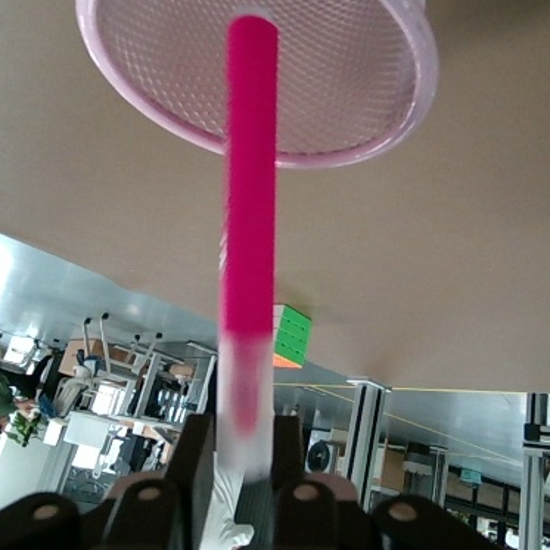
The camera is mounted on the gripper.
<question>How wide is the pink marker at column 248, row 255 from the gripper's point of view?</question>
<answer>approximately 1.1 cm</answer>
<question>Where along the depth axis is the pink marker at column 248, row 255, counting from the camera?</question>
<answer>approximately 12.3 cm</answer>
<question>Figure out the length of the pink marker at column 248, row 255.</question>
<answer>approximately 10.4 cm</answer>
